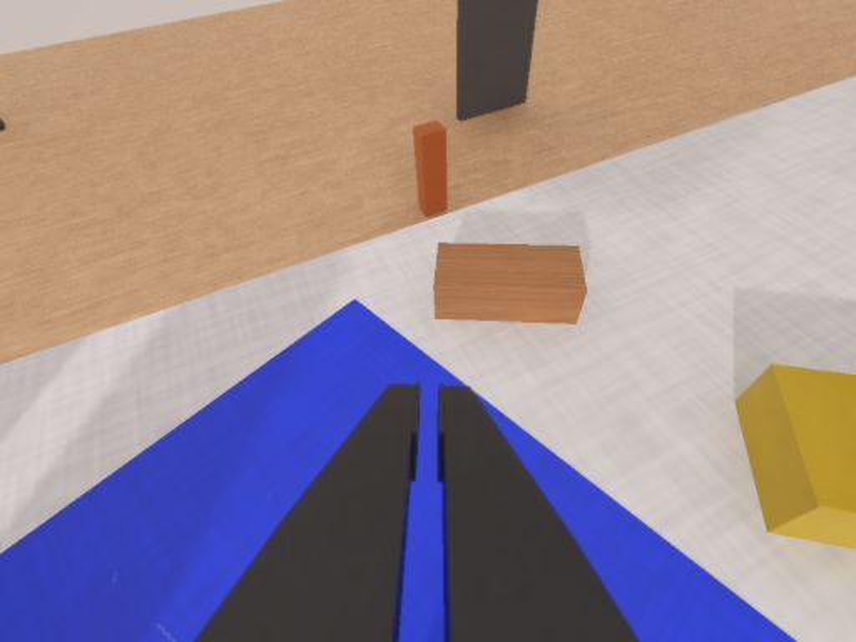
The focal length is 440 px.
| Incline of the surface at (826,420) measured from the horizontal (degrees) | 0° |
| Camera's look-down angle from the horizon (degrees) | 51° |
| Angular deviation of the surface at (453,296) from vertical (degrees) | 0° |
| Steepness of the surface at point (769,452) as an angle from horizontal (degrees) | 90° |
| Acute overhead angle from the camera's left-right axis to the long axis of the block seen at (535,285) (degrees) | 5° |
